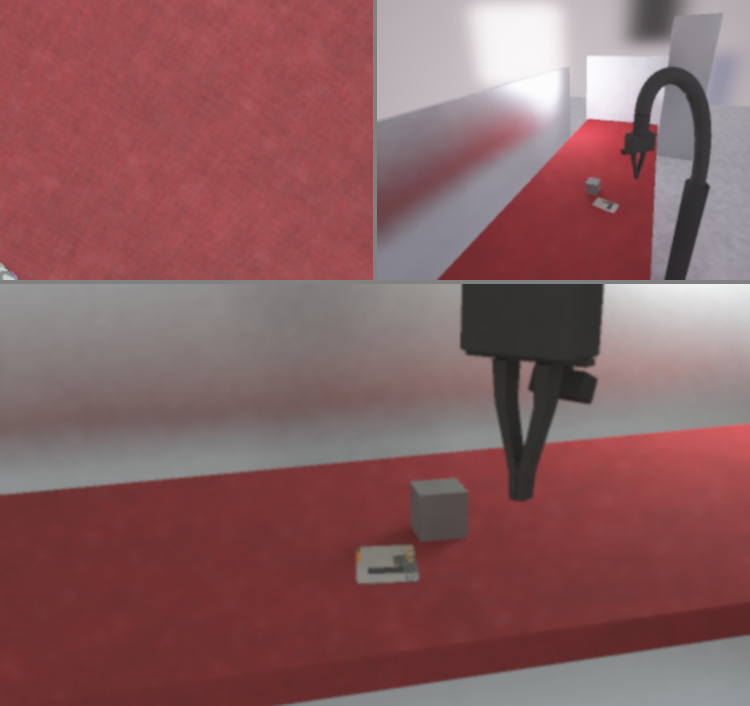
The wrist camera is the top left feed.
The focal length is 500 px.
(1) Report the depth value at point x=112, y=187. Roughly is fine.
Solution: approximately 6 in
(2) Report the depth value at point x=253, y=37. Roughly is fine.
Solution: approximately 6 in
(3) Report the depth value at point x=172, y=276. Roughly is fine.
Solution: approximately 7 in
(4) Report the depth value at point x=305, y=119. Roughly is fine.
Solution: approximately 6 in
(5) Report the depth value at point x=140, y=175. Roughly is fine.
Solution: approximately 6 in
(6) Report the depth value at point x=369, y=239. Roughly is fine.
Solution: approximately 6 in
